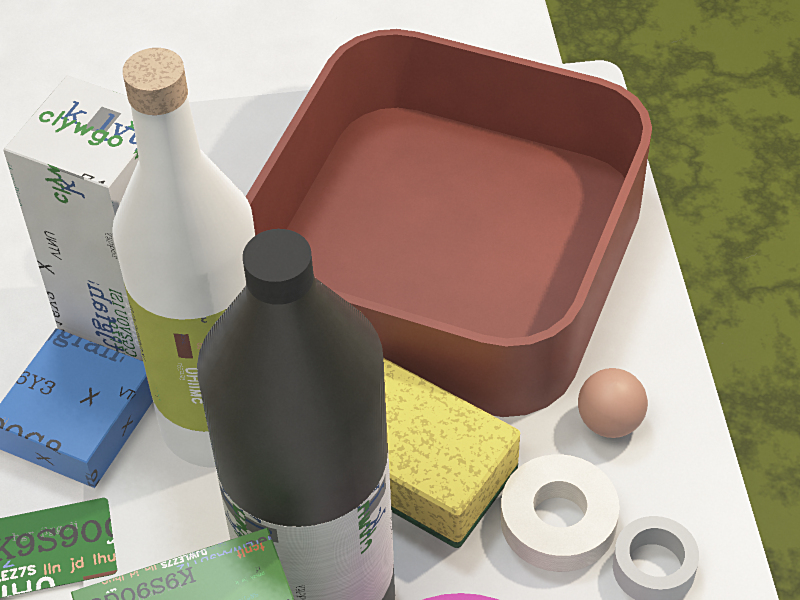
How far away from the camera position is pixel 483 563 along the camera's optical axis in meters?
0.968

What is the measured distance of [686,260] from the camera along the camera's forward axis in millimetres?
1918

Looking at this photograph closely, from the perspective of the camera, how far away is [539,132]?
3.826 feet

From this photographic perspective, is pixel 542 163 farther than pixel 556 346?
Yes

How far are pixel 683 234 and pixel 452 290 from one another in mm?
904

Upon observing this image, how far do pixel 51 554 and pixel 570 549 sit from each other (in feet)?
1.008

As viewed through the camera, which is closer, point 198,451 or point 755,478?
point 198,451

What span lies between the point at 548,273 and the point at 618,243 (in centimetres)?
5.7

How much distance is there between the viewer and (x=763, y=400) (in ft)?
5.883

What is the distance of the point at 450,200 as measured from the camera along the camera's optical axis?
1142 mm

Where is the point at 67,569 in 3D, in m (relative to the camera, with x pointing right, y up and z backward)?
(-0.196, -0.159, -0.971)

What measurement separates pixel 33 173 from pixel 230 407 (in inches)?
9.90

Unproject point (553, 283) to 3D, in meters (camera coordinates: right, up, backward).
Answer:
(0.102, 0.011, -1.094)

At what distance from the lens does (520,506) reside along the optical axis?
97.0 cm

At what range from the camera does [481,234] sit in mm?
1122

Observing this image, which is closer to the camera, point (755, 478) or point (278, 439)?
point (278, 439)

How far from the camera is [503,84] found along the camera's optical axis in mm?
1144

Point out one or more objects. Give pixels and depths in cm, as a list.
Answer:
- box (74, 407): 100.8 cm
- ball (612, 402): 99.0 cm
